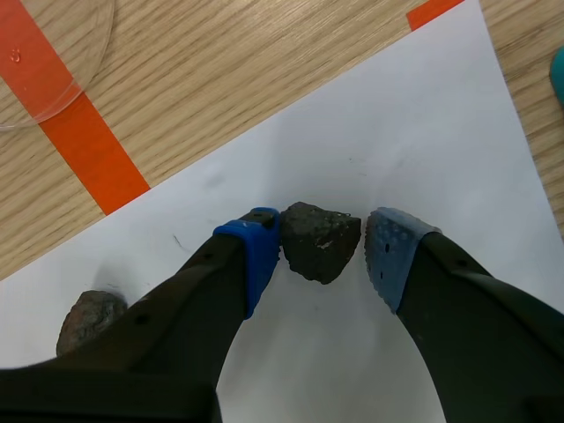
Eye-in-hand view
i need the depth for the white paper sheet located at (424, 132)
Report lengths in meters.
Looks like 0.11 m.
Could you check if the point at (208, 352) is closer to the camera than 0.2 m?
yes
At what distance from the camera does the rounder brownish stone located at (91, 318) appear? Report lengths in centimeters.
Looks like 12 cm.
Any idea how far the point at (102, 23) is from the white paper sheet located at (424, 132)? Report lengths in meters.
I'd say 0.10 m.
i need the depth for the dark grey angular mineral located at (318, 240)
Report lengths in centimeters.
I'd say 12 cm.
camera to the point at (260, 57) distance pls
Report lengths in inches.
About 4 in.
